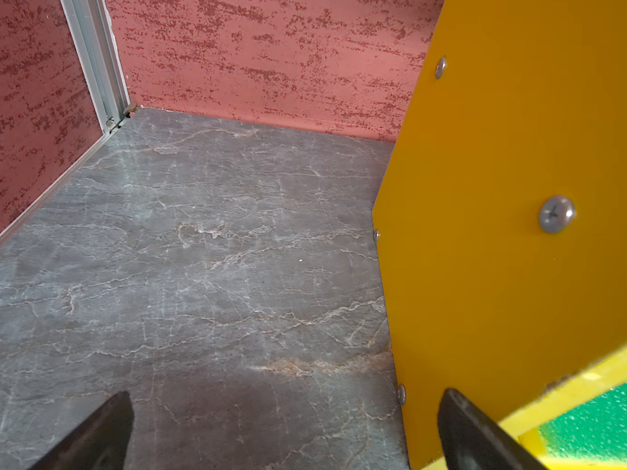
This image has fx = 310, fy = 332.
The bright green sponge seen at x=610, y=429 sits 174 mm from the camera.
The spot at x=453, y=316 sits 149 mm from the camera.
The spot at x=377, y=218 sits 292 mm from the camera.
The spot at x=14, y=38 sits 270 mm from the camera.
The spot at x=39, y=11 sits 292 mm from the camera.
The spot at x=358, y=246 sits 280 mm from the camera.
